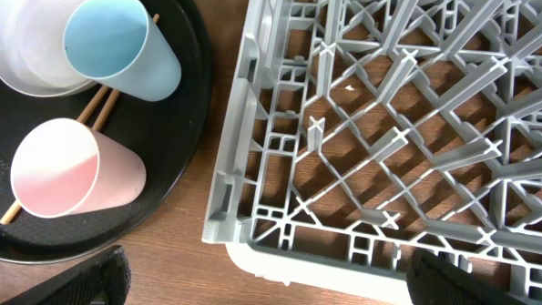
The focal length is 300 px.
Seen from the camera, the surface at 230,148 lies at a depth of 0.20m.
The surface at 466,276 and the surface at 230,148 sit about 0.15m from each other.
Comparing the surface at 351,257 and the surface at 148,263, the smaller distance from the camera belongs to the surface at 351,257.
